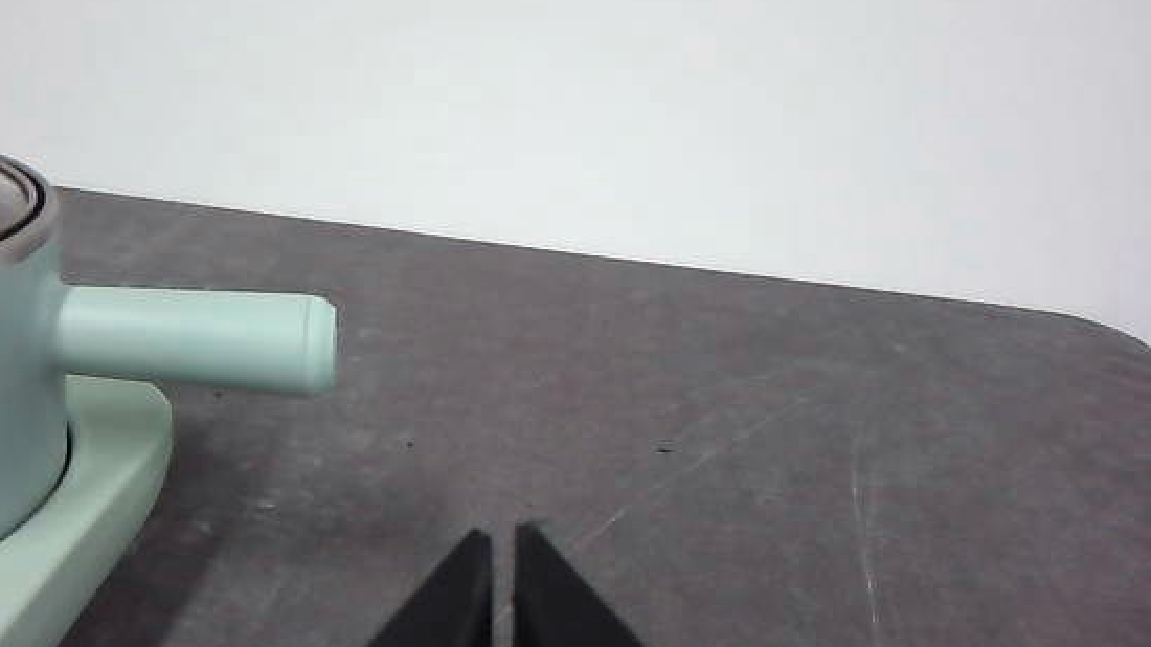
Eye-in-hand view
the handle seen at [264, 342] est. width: 3 cm
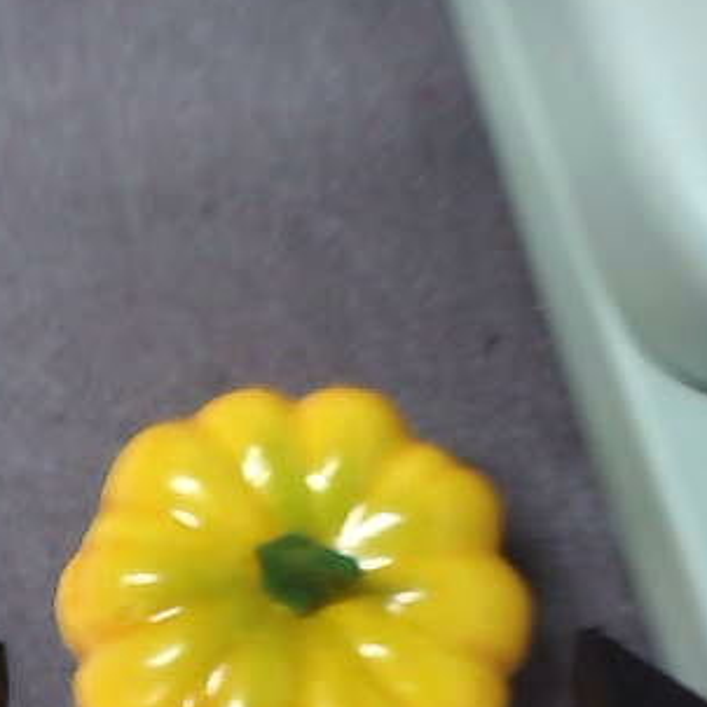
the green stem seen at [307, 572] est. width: 1 cm
